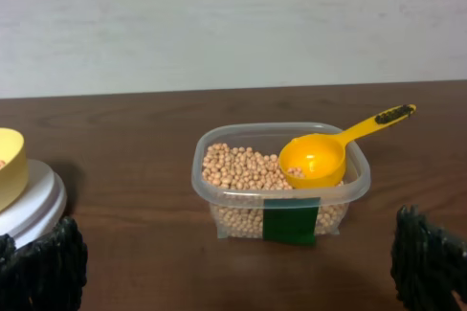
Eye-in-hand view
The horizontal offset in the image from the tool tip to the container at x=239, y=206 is 6 mm to the right.
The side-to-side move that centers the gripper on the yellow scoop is 84 mm to the right.
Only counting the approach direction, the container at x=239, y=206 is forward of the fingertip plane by 133 mm.
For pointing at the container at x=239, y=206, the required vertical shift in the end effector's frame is down.
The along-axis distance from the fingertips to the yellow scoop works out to 215 mm.
